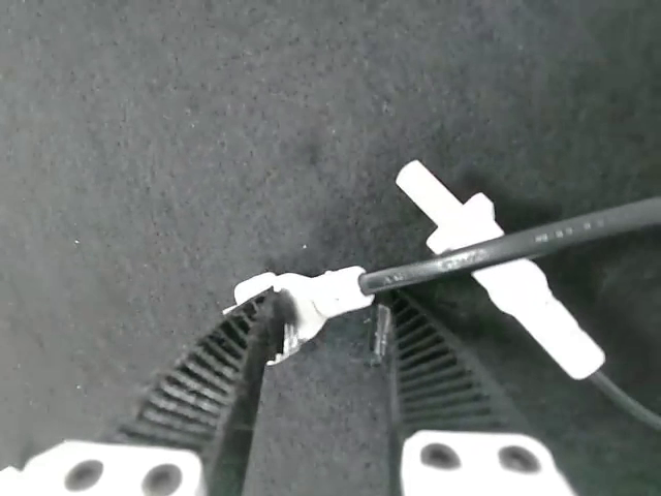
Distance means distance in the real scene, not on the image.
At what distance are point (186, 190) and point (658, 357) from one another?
0.418 feet

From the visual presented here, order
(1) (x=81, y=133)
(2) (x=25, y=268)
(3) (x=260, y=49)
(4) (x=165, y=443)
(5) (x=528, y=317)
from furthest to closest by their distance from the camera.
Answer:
(2) (x=25, y=268)
(1) (x=81, y=133)
(3) (x=260, y=49)
(5) (x=528, y=317)
(4) (x=165, y=443)

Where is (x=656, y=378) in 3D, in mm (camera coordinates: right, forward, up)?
(68, 97, -28)

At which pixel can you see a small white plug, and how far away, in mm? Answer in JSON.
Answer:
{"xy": [310, 292], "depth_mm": 122}

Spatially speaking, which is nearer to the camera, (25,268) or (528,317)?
(528,317)

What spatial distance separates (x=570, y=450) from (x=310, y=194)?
86mm

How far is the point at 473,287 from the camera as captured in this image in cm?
11.2

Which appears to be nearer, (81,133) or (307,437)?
(307,437)

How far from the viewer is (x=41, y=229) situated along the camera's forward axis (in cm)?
18.0

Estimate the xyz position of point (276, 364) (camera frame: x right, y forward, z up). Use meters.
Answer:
(-0.014, 0.140, -0.037)

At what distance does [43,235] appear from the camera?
180 millimetres

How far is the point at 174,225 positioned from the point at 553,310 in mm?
110

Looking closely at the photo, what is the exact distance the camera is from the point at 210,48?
0.133 meters

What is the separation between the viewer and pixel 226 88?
132 mm

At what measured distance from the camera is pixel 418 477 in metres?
0.072

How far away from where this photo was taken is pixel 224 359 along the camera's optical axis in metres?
0.101

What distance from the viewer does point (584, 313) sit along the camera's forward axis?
102 mm
